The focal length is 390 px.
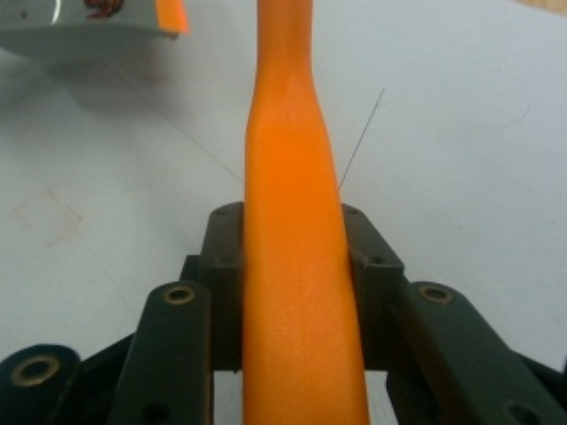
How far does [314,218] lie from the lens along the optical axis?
88mm

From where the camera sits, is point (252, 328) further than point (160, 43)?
No

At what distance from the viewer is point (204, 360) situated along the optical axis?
54 millimetres

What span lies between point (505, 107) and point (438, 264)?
0.137 m

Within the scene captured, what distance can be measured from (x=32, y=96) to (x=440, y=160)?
0.994 ft

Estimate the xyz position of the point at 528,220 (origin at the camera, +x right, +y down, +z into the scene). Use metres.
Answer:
(0.126, 0.004, 0.210)

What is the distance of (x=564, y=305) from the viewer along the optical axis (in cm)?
18.3

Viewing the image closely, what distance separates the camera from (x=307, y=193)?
0.092 meters

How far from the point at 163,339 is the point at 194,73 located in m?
0.281

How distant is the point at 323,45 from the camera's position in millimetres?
319

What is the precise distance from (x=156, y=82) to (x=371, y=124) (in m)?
0.167

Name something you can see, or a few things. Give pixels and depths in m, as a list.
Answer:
- dustpan [54, 23]: 0.211 m
- orange shaft [295, 220]: 0.088 m

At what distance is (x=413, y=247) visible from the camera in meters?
0.201

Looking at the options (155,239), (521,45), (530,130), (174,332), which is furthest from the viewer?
(521,45)

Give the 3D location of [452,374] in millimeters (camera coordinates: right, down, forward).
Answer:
(23, 22, 54)

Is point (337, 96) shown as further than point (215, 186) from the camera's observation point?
Yes

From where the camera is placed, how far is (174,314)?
0.064 m

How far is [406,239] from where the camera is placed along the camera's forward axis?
204 mm
